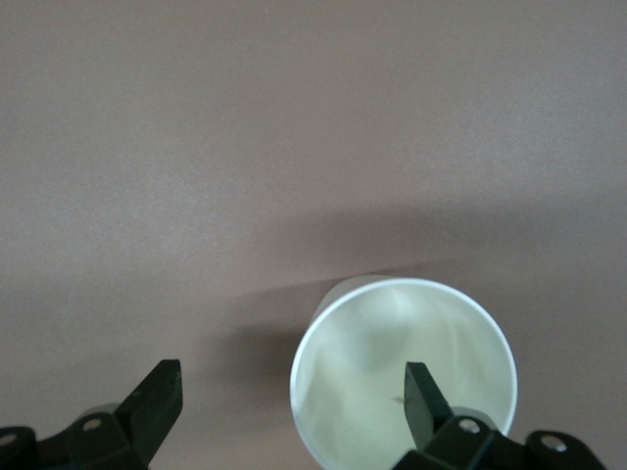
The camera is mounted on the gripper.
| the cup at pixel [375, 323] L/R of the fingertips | Right. |
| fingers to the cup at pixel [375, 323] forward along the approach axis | 4.5 centimetres. |
